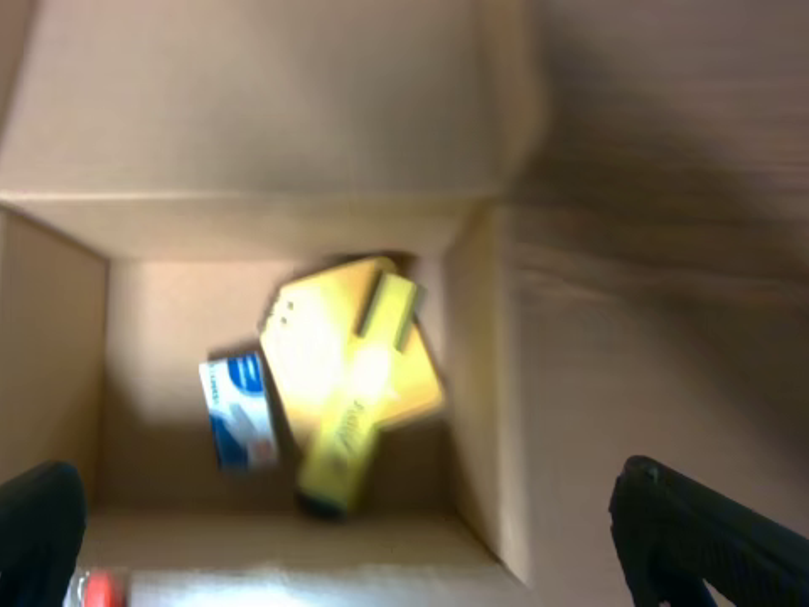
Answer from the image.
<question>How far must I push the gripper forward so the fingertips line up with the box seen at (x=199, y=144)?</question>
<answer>145 mm</answer>
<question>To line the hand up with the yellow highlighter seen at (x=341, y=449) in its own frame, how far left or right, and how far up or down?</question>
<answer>Left by 1 mm and down by 96 mm</answer>
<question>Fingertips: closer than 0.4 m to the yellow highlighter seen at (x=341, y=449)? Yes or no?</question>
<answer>Yes</answer>
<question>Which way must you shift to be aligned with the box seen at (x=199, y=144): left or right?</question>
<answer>Left</answer>
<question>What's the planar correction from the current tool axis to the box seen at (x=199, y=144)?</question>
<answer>Left by 56 mm and up by 39 mm</answer>
